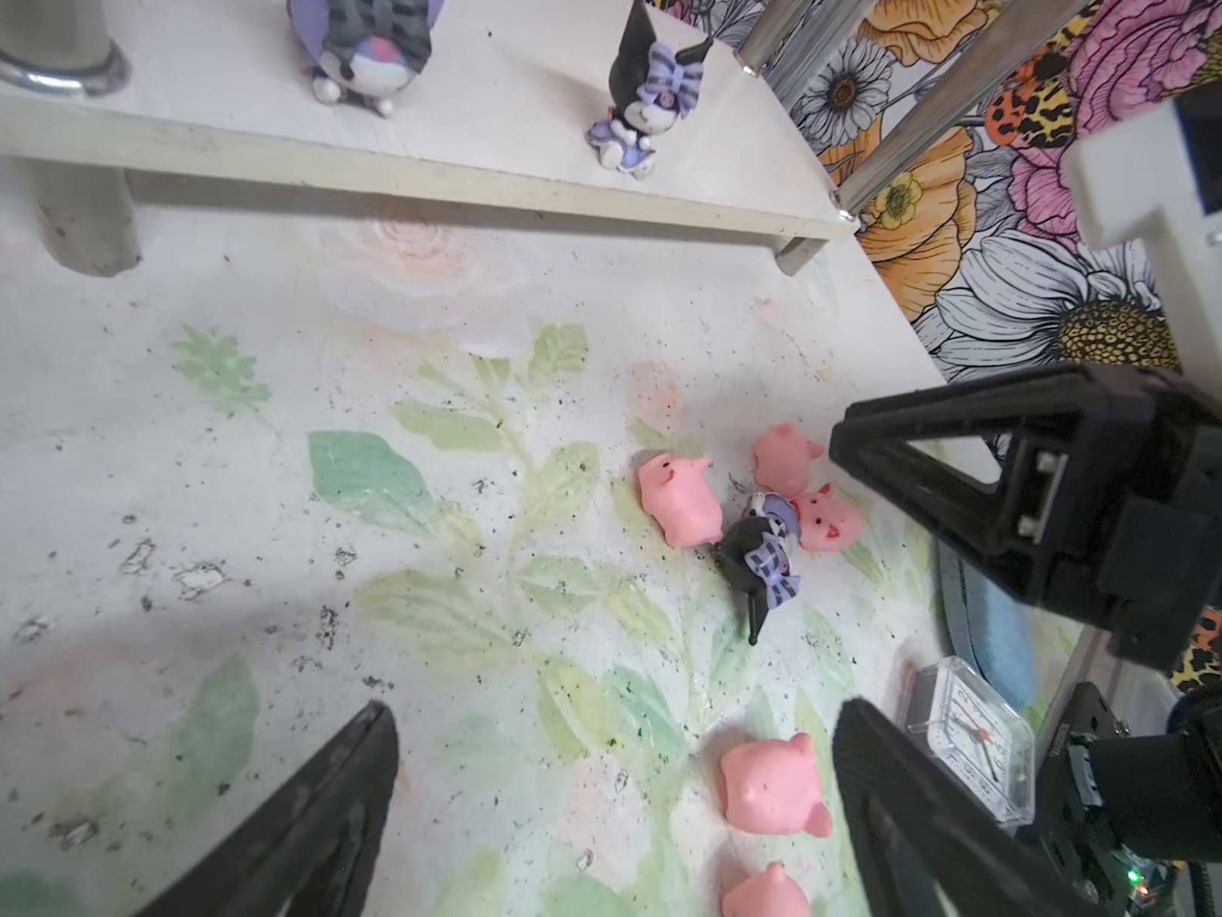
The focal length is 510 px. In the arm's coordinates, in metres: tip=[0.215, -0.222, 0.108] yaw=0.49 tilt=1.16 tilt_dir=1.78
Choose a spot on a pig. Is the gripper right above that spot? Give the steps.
Pig: pixel (768, 772)
Where the gripper would land: (452, 778)
Error right in the image ≈ 0.114 m
Error up in the image ≈ 0.003 m
Image right, in the arm's axes = (cos(yaw), sin(yaw)) = (cos(0.49), sin(0.49)) = (0.882, 0.471)
Image up, in the arm's axes = (-sin(yaw), cos(yaw)) = (-0.471, 0.882)
Move = error right × image right + error up × image up = 0.114 × (0.882, 0.471) + 0.003 × (-0.471, 0.882) = (0.099, 0.056) m
New position = tip + move = (0.215, -0.222) + (0.099, 0.056) = (0.314, -0.166) m
Distance to move = √(0.099² + 0.056²) = 0.114 m
Lined up (within 0.02 m)? 0.114 ≥ 0.02, so no
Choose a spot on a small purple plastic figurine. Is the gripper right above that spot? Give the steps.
Small purple plastic figurine: pixel (366, 40)
Where the gripper would land: (452, 778)
Error right in the image ≈ -0.084 m
Error up in the image ≈ 0.163 m
Image right, in the arm's axes = (cos(yaw), sin(yaw)) = (cos(0.49), sin(0.49)) = (0.882, 0.471)
Image up, in the arm's axes = (-sin(yaw), cos(yaw)) = (-0.471, 0.882)
Move = error right × image right + error up × image up = -0.084 × (0.882, 0.471) + 0.163 × (-0.471, 0.882) = (-0.151, 0.104) m
New position = tip + move = (0.215, -0.222) + (-0.151, 0.104) = (0.064, -0.118) m
Distance to move = √((-0.151)² + 0.104²) = 0.183 m
Lined up (within 0.02 m)? 0.183 ≥ 0.02, so no
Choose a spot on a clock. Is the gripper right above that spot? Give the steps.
Clock: pixel (967, 727)
Where the gripper would land: (452, 778)
Error right in the image ≈ 0.272 m
Error up in the image ≈ 0.026 m
Image right, in the arm's axes = (cos(yaw), sin(yaw)) = (cos(0.49), sin(0.49)) = (0.882, 0.471)
Image up, in the arm's axes = (-sin(yaw), cos(yaw)) = (-0.471, 0.882)
Move = error right × image right + error up × image up = 0.272 × (0.882, 0.471) + 0.026 × (-0.471, 0.882) = (0.228, 0.151) m
New position = tip + move = (0.215, -0.222) + (0.228, 0.151) = (0.443, -0.071) m
Distance to move = √(0.228² + 0.151²) = 0.273 m
Lined up (within 0.02 m)? 0.273 ≥ 0.02, so no
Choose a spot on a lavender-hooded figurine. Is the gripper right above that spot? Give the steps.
Lavender-hooded figurine: pixel (656, 74)
Where the gripper would land: (452, 778)
Error right in the image ≈ 0.011 m
Error up in the image ≈ 0.230 m
Image right, in the arm's axes = (cos(yaw), sin(yaw)) = (cos(0.49), sin(0.49)) = (0.882, 0.471)
Image up, in the arm's axes = (-sin(yaw), cos(yaw)) = (-0.471, 0.882)
Move = error right × image right + error up × image up = 0.011 × (0.882, 0.471) + 0.230 × (-0.471, 0.882) = (-0.099, 0.208) m
New position = tip + move = (0.215, -0.222) + (-0.099, 0.208) = (0.116, -0.014) m
Distance to move = √((-0.099)² + 0.208²) = 0.230 m
Lined up (within 0.02 m)? 0.230 ≥ 0.02, so no
